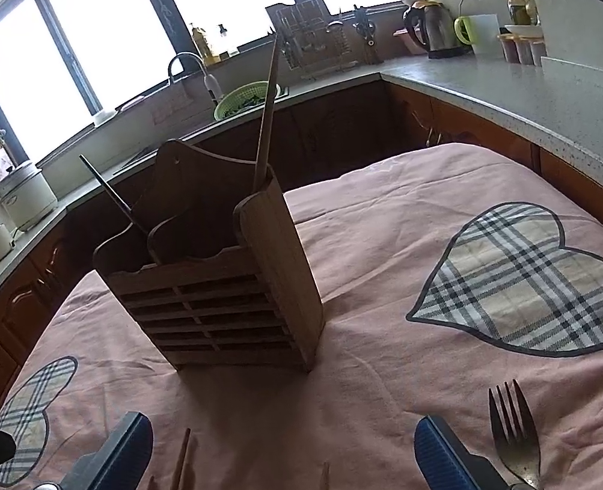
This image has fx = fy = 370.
Less than 31 centimetres between the lens and the steel fork at (514, 438)? (Y/N)
=> Y
Which one is closer up, the kettle at (430, 23) or pixel (145, 378)?
=> For the kettle at (430, 23) versus pixel (145, 378), closer to the camera is pixel (145, 378).
depth check: pixel (502, 202) vs pixel (362, 23), which is farther
=> Comparing how far pixel (502, 202) and pixel (362, 23) are from the camera, the farther is pixel (362, 23).
Estimate the camera's range to pixel (249, 249). No need to be exact.
=> The range from the camera to pixel (249, 249) is 21 centimetres.
How far apart are the steel fork at (514, 438) and the kettle at (430, 23) in real space, point to point? No need to be exact.
=> Going straight from the steel fork at (514, 438) to the kettle at (430, 23) covers 164 centimetres.
Which one is closer to the lens, pixel (134, 101) or pixel (193, 304), in this image?
=> From the camera's viewpoint, the closer of pixel (134, 101) and pixel (193, 304) is pixel (193, 304).
how far away is pixel (251, 59) from the camera in this shot
No need to be exact.
=> Pixel (251, 59) has a depth from the camera of 175 centimetres.
